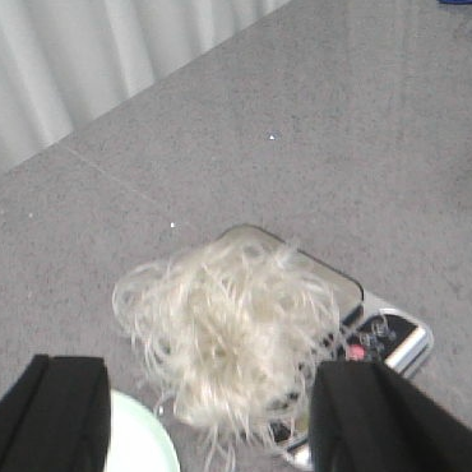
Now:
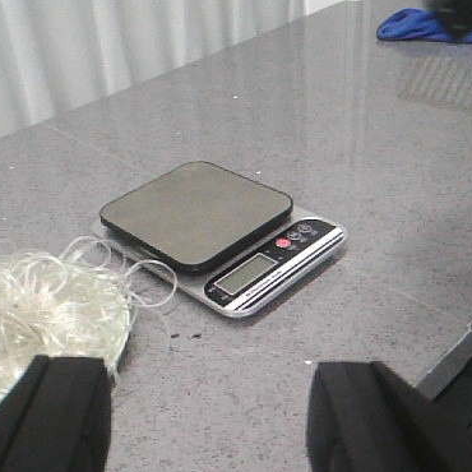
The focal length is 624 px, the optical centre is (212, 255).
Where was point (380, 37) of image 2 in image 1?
[443, 0]
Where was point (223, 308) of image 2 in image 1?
[292, 457]
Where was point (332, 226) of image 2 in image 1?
[413, 325]
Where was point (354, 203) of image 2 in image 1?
[432, 272]
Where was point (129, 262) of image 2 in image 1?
hidden
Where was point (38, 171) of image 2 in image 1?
[62, 219]
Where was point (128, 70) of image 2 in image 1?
[150, 66]
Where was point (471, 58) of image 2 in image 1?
out of view
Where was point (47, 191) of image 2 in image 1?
[74, 251]
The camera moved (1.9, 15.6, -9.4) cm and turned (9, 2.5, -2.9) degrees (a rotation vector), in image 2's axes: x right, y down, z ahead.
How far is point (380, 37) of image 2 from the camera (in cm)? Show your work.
In image 1: (443, 0)
Lens distortion: small
With the camera's turn undone = (443, 0) rotated by (-9, -2.5, 2.9) degrees = (412, 122)
Shift in y = 122 - 37 = 85 px
Pixels from centre = 122 - 255 = -133 px
Depth = (focal length · move down - pixels from centre · move ahead) / shift = (624 · 15.6 - (-133) · (-9.4)) / 85 = (9734.4 - 1250.2) / 85 = 8484.2 / 85 = 99.8 cm
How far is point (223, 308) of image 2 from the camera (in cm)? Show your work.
In image 1: (292, 457)
Lens distortion: small
With the camera's turn undone = (292, 457) rotated by (-9, -2.5, 2.9) degrees = (255, 574)
Shift in y = 574 - 308 = 266 px
Pixels from centre = 574 - 255 = 319 px
Depth = (focal length · move down - pixels from centre · move ahead) / shift = (624 · 15.6 - 319 · (-9.4)) / 266 = (9734.4 - (-2998.6)) / 266 = 12733 / 266 = 47.9 cm
